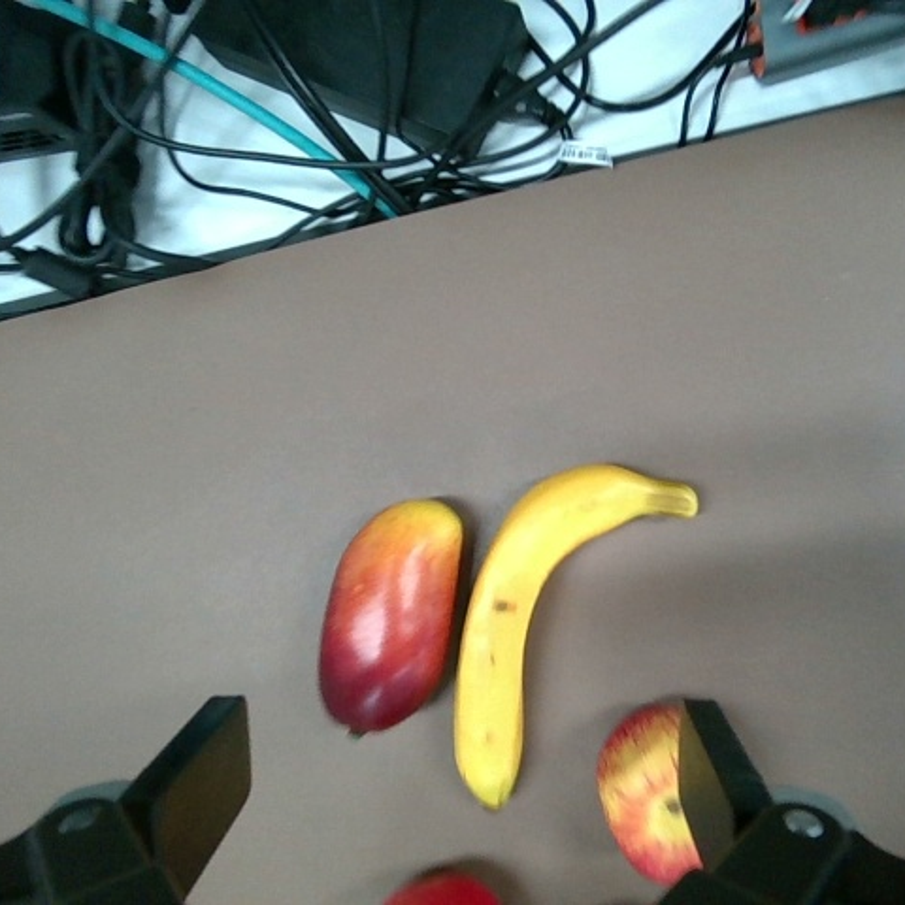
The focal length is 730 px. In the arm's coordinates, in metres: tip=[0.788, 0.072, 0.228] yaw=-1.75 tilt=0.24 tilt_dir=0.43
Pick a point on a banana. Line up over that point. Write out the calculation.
Banana: at (523, 625)
Where the gripper would land: (551, 622)
Gap right in the image ≈ -0.011 m
Gap up in the image ≈ 0.002 m
Image right, in the arm's axes = (cos(yaw), sin(yaw)) = (cos(-1.75), sin(-1.75)) = (-0.178, -0.984)
Image up, in the arm's axes = (-sin(yaw), cos(yaw)) = (0.984, -0.178)
Move = gap right × image right + gap up × image up = -0.011 × (-0.178, -0.984) + 0.002 × (0.984, -0.178) = (0.004, 0.010) m
Target = tip + move = (0.788, 0.072) + (0.004, 0.010) = (0.792, 0.082) m
Distance to move = √(0.004² + 0.010²) = 0.011 m
Lined up to begin with (within 0.02 m)? 0.011 < 0.02, so yes
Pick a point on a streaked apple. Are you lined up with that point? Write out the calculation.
Streaked apple: at (653, 794)
Where the gripper would land: (551, 622)
Gap right in the image ≈ 0.049 m
Gap up in the image ≈ -0.068 m
Image right, in the arm's axes = (cos(yaw), sin(yaw)) = (cos(-1.75), sin(-1.75)) = (-0.178, -0.984)
Image up, in the arm's axes = (-sin(yaw), cos(yaw)) = (0.984, -0.178)
Move = gap right × image right + gap up × image up = 0.049 × (-0.178, -0.984) + (-0.068) × (0.984, -0.178) = (-0.076, -0.036) m
Target = tip + move = (0.788, 0.072) + (-0.076, -0.036) = (0.712, 0.036) m
Distance to move = √((-0.076)² + (-0.036)²) = 0.084 m
Lined up (within 0.02 m)? 0.084 ≥ 0.02, so no
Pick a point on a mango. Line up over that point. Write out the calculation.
Mango: at (393, 611)
Where the gripper would land: (551, 622)
Gap right in the image ≈ -0.071 m
Gap up in the image ≈ 0.011 m
Image right, in the arm's axes = (cos(yaw), sin(yaw)) = (cos(-1.75), sin(-1.75)) = (-0.178, -0.984)
Image up, in the arm's axes = (-sin(yaw), cos(yaw)) = (0.984, -0.178)
Move = gap right × image right + gap up × image up = -0.071 × (-0.178, -0.984) + 0.011 × (0.984, -0.178) = (0.023, 0.068) m
Target = tip + move = (0.788, 0.072) + (0.023, 0.068) = (0.811, 0.140) m
Distance to move = √(0.023² + 0.068²) = 0.072 m
Lined up to begin with (within 0.02 m)? 0.072 ≥ 0.02, so no
